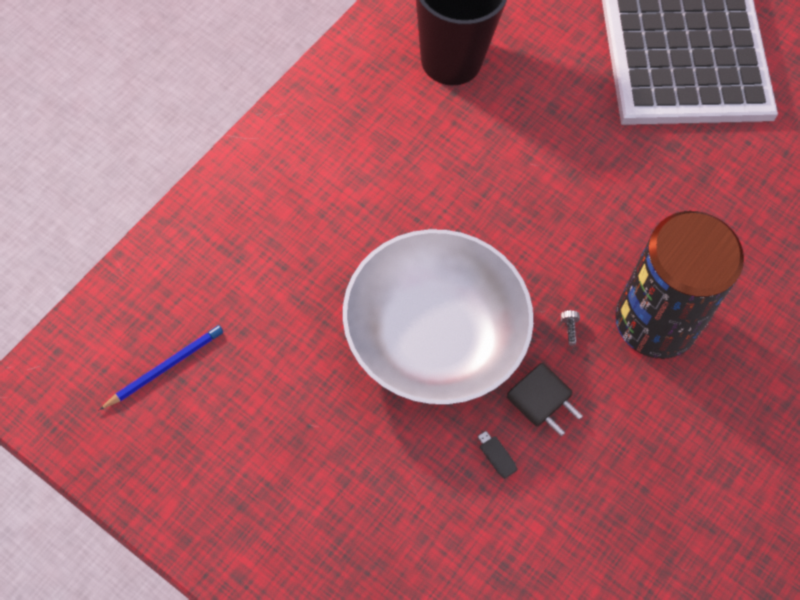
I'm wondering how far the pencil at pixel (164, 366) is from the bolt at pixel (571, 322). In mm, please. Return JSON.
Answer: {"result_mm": 308}
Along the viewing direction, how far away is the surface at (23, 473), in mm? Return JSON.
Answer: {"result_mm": 1758}
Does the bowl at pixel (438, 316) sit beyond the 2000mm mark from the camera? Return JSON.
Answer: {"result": false}
